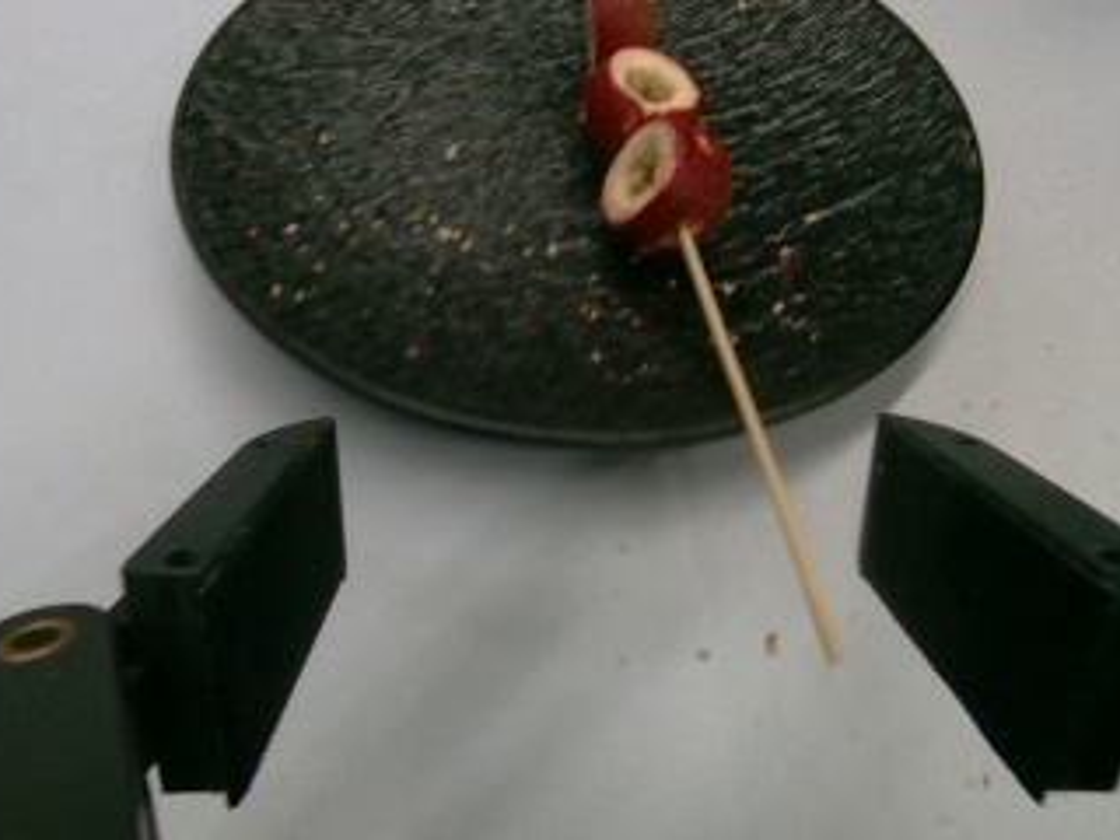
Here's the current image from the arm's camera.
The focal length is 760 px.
the red fruit near [666, 183] breadth: 3.0 cm
